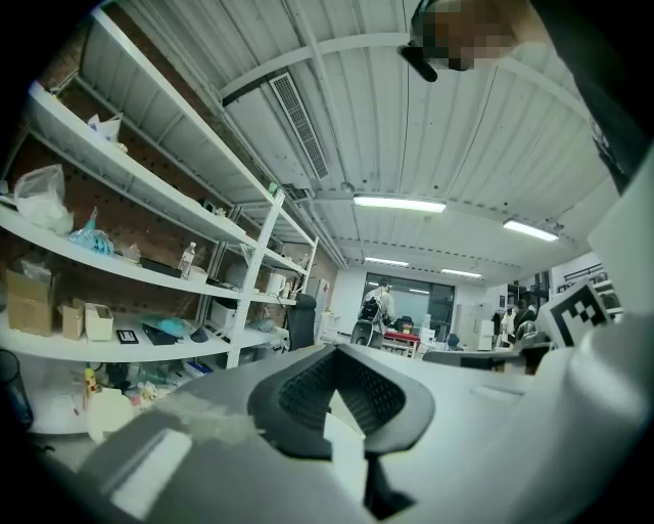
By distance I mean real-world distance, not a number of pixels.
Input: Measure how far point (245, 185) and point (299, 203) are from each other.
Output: 1.3 metres
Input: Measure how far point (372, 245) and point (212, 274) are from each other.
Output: 3.4 metres
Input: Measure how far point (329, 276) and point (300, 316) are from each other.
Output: 3.3 metres
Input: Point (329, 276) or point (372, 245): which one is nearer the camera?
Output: Point (372, 245)
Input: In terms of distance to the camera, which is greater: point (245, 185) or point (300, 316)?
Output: Point (300, 316)
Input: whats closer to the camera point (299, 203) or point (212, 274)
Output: Point (212, 274)
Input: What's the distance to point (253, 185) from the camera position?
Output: 1.0 metres
